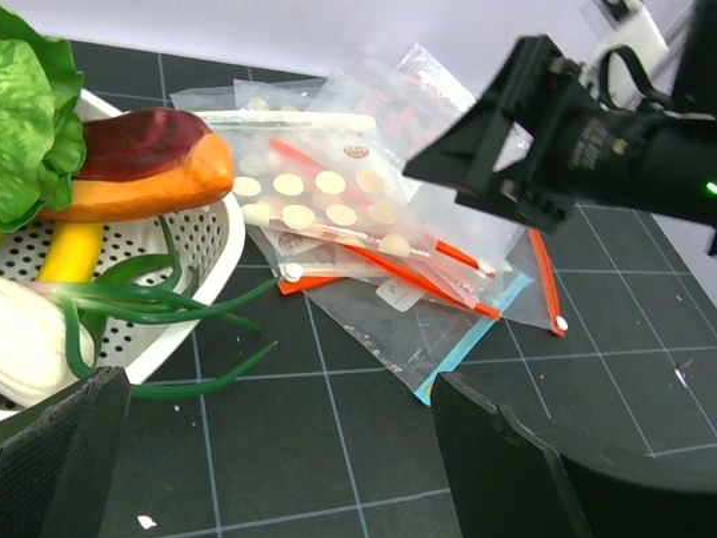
> Tell me the distance from the viewpoint to the white basket located at (208,233).
A) 0.398 metres B) 0.838 metres
A)
> Please say if the white basket located at (208,233) is on the left or right of the tool.
A) right B) left
B)
